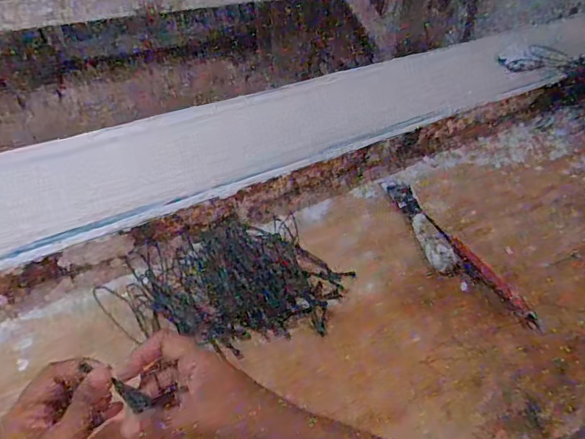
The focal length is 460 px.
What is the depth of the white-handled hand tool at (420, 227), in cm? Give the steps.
Opposite edges: (394, 181), (451, 274)
Actual size parallel to the image plane ≈ 14.7 cm
Size in the image = sqrt((451 - 394)^2 + (274 - 181)^2) = 109 px
Distance = focal length * actual size / size in the image = 460 * 14.7 / 109 = 62.0 cm
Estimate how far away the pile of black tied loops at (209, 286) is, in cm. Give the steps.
Opposite edges: (125, 332), (356, 273)
Actual size parallel to the image plane ≈ 26.5 cm
Size in the image = sqrt((356 - 125)^2 + (332 - 273)^2) = 238 px
Distance = focal length * actual size / size in the image = 460 * 26.5 / 238 = 51.2 cm
